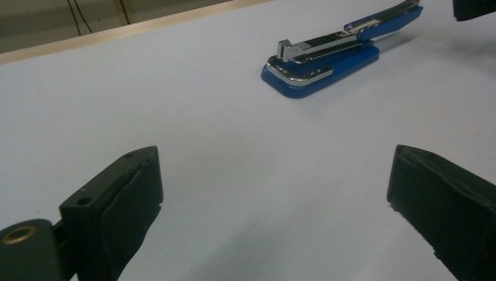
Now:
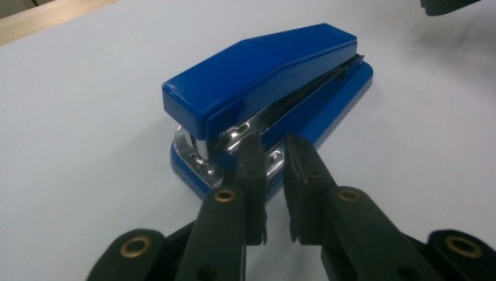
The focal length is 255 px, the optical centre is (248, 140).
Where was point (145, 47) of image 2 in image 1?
[244, 33]
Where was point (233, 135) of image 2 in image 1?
[298, 56]
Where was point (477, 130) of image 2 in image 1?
[440, 84]
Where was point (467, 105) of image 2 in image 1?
[437, 74]
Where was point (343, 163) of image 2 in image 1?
[354, 87]
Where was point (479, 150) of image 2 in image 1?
[437, 91]
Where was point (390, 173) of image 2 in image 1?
[380, 94]
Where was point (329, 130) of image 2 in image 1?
[348, 73]
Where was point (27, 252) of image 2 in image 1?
[193, 98]
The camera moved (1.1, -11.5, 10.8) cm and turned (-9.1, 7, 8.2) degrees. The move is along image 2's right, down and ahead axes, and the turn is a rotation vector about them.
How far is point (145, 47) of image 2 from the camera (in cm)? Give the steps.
Same point in image 1: (244, 33)
Lens distortion: small
Without the rotation = (244, 33) rotated by (9.1, -7, -8.2) degrees = (191, -16)
Disparity in y = -16 - 47 = -63 px
Pixels from centre = -16 - 140 = -156 px
Depth = (focal length × move down - pixels from centre × move ahead) / disparity = (255 × (-11.5) - (-156) × 10.8) / (-63) = (-2932.5 - (-1684.8)) / (-63) = -1247.7 / (-63) = 19.8 cm
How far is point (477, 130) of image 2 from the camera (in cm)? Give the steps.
Same point in image 1: (440, 84)
Lens distortion: small
Without the rotation = (440, 84) rotated by (9.1, -7, -8.2) degrees = (392, 21)
Disparity in y = 21 - 130 = -109 px
Pixels from centre = 21 - 140 = -119 px
Depth = (focal length × move down - pixels from centre × move ahead) / disparity = (255 × (-11.5) - (-119) × 10.8) / (-109) = (-2932.5 - (-1285.2)) / (-109) = -1647.3 / (-109) = 15.1 cm
